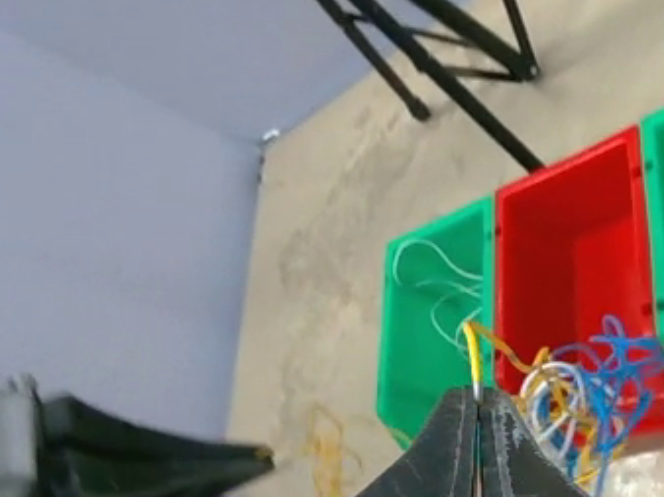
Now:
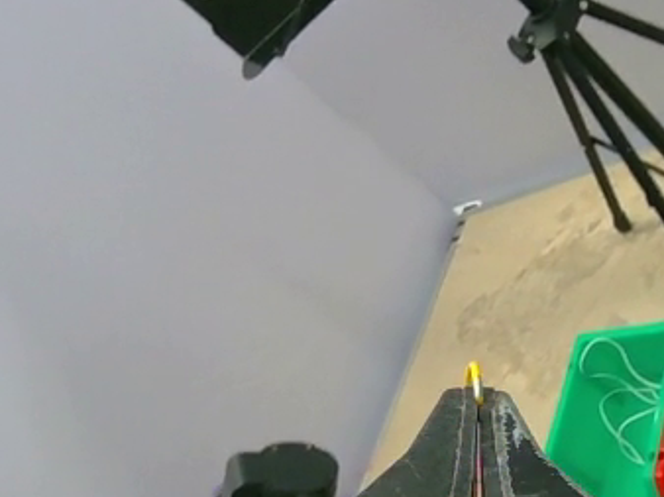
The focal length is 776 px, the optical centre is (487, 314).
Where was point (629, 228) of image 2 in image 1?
[428, 114]
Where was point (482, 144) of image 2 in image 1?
[254, 63]
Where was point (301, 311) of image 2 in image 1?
[97, 300]
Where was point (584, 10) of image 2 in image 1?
out of view
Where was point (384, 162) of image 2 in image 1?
[153, 110]
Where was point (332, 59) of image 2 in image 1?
[46, 0]
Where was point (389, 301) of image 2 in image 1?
[202, 264]
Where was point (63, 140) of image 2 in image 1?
out of view
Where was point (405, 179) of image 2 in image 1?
[185, 125]
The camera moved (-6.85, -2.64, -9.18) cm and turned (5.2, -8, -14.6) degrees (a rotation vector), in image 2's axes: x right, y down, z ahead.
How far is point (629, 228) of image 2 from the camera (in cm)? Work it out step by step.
Same point in image 1: (428, 114)
Lens distortion: small
With the camera's turn undone = (428, 114) rotated by (-5.2, 8, 14.6) degrees = (578, 192)
Parallax in x = 578 - 629 = -51 px
Pixels from centre = 578 - 487 = 91 px
Depth = (focal length · move right - pixels from centre · move ahead) / parallax = (776 · (-6.85) - 91 · (-9.18)) / (-51) = (-5315.6 - (-835.38)) / (-51) = -4480.22 / (-51) = 87.8 cm
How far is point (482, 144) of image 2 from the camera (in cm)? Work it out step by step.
Same point in image 1: (254, 63)
Lens distortion: small
With the camera's turn undone = (254, 63) rotated by (-5.2, 8, 14.6) degrees = (429, 109)
Parallax in x = 429 - 482 = -53 px
Pixels from centre = 429 - 487 = -58 px
Depth = (focal length · move right - pixels from centre · move ahead) / parallax = (776 · (-6.85) - (-58) · (-9.18)) / (-53) = (-5315.6 - 532.44) / (-53) = -5848.04 / (-53) = 110.3 cm
